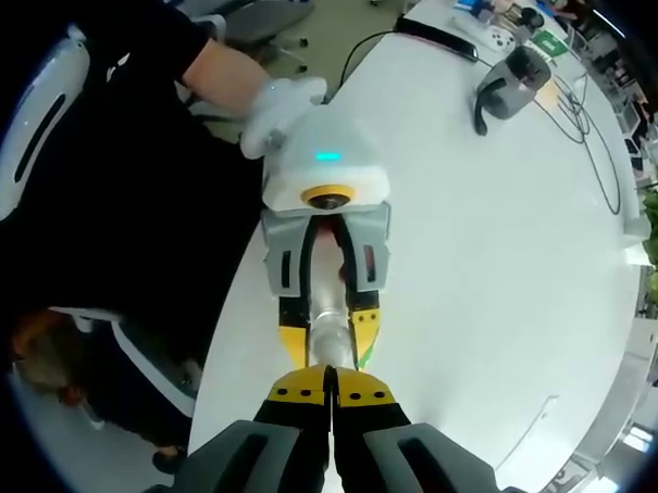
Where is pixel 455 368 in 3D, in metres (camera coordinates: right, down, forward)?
(0.151, 0.146, 0.219)

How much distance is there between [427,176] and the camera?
238mm

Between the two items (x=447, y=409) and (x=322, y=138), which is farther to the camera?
(x=447, y=409)

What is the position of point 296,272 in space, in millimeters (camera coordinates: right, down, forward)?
(-23, 18, 161)

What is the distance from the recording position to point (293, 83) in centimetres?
10.5

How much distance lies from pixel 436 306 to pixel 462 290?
0.04 metres

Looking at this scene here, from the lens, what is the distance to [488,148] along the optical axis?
24.3cm

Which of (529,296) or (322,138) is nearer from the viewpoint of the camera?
(322,138)

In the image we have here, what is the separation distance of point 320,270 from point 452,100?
303mm

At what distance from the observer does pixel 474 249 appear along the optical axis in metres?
0.23

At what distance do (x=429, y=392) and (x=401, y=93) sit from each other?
383 millimetres

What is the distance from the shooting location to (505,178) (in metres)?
0.24

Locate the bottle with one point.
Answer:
[329,336]

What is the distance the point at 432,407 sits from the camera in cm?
21.4

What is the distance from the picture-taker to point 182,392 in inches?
10.62

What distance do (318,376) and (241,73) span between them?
320 millimetres

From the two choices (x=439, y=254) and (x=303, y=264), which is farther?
(x=439, y=254)

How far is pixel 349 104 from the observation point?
0.25m
